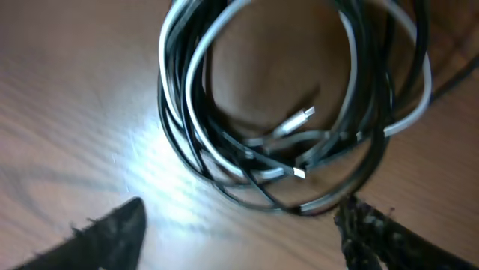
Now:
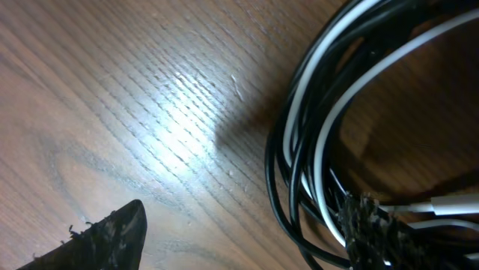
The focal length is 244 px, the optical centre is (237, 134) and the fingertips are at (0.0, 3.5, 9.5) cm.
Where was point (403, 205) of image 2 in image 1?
[268, 134]
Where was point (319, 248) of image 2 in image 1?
[230, 186]
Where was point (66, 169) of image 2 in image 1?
[33, 190]
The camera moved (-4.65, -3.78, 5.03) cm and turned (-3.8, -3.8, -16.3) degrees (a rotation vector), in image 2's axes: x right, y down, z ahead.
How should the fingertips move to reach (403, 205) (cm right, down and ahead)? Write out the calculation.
In image 1: (268, 134)
Lens distortion: small
With the camera's turn undone = (268, 134) rotated by (3.8, 3.8, 16.3) degrees = (285, 129)
Parallax in x = 285 - 403 = -118 px
Pixels from centre = 285 - 237 = 48 px
Depth = (focal length × move right - pixels from centre × move ahead) / parallax = (244 × (-4.65) - 48 × 5.03) / (-118) = (-1134.6 - 241.44) / (-118) = -1376.04 / (-118) = 11.7 cm
Right of the camera = (x - centre x) × depth / focal length = (403 - 237) × 11.7 / 244 = 8.0 cm
Down from the camera = (y - centre y) × depth / focal length = (205 - 134) × 11.7 / 244 = 3.4 cm
Offset = (right, down, depth) - fingertips = (8.0, 3.4, 11.7) - (0.0, 3.5, 9.5) = (8.0, -0.1, 2.2) cm
Would the fingertips close on that exact spot? no
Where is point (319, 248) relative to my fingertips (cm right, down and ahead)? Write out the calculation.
In image 1: (230, 186)
Lens distortion: small
With the camera's turn undone = (230, 186) rotated by (3.8, 3.8, 16.3) degrees = (234, 168)
Parallax in x = 234 - 319 = -85 px
Pixels from centre = 234 - 237 = -3 px
Depth = (focal length × move right - pixels from centre × move ahead) / parallax = (244 × (-4.65) - (-3) × 5.03) / (-85) = (-1134.6 - (-15.09)) / (-85) = -1119.51 / (-85) = 13.2 cm
Right of the camera = (x - centre x) × depth / focal length = (319 - 237) × 13.2 / 244 = 4.4 cm
Down from the camera = (y - centre y) × depth / focal length = (248 - 134) × 13.2 / 244 = 6.2 cm
Offset = (right, down, depth) - fingertips = (4.4, 6.2, 13.2) - (0.0, 3.5, 9.5) = (4.4, 2.7, 3.7) cm
Would the fingertips close on that exact spot? no
